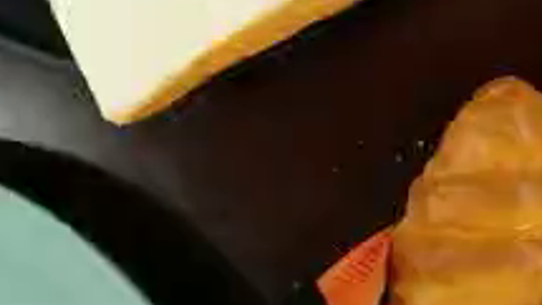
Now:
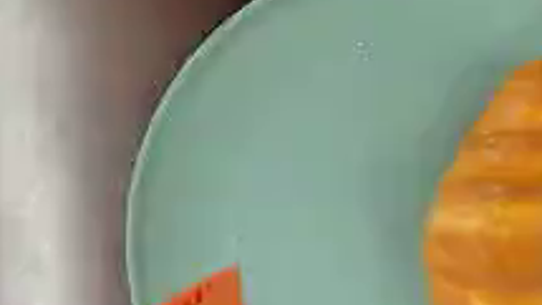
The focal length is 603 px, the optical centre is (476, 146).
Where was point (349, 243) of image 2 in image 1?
out of view
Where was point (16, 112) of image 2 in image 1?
out of view
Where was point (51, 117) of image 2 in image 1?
out of view
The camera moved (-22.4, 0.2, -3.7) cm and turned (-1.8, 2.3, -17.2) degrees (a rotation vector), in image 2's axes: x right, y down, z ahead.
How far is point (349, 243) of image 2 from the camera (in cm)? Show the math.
Same point in image 1: out of view, so can't triangulate
Depth by eye ≈ 26.2 cm
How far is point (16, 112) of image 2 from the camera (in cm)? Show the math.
Same point in image 1: out of view, so can't triangulate
Depth by eye ≈ 27.1 cm
